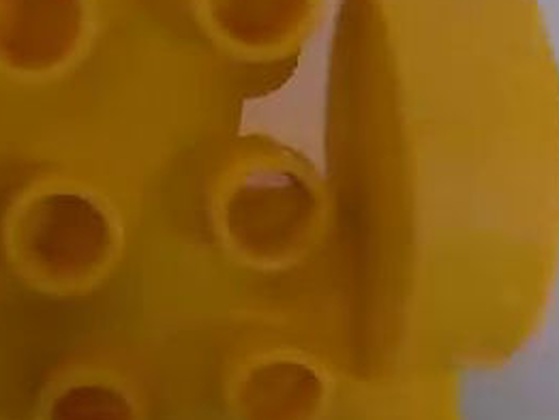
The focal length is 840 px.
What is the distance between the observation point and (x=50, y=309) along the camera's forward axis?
0.066 m

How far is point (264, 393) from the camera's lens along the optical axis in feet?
0.233

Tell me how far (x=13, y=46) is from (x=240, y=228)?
2.2 centimetres

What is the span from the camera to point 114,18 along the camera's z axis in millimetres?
62

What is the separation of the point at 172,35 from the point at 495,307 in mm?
31

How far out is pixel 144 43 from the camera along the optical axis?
0.063m

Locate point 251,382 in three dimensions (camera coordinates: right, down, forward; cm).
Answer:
(-0.2, 1.5, 7.1)

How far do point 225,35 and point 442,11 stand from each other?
0.015 meters

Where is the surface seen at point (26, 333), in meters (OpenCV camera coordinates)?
(-0.021, 0.010, 0.066)

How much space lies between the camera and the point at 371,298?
0.067 m

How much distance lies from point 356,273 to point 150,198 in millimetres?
18

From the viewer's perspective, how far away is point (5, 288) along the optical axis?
65 millimetres

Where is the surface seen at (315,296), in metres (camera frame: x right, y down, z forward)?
(0.003, 0.007, 0.070)

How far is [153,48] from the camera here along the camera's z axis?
63 millimetres

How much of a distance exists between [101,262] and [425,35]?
2.8 centimetres

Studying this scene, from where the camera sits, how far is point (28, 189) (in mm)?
61

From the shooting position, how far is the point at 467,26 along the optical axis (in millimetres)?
60
